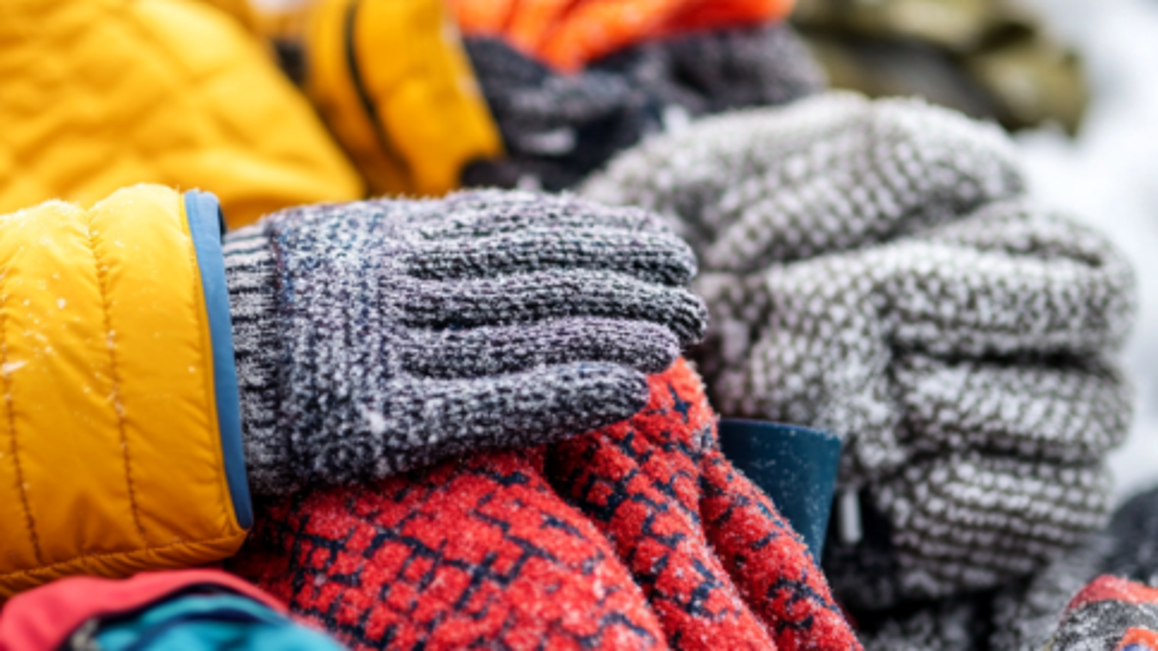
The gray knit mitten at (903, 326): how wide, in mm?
125 mm
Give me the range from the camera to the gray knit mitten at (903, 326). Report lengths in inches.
16.9 in
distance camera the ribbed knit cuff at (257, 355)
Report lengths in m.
0.369 m
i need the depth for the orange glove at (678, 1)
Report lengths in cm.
54.4 cm
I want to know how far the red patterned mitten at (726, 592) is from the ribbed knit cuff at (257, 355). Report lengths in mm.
150 mm
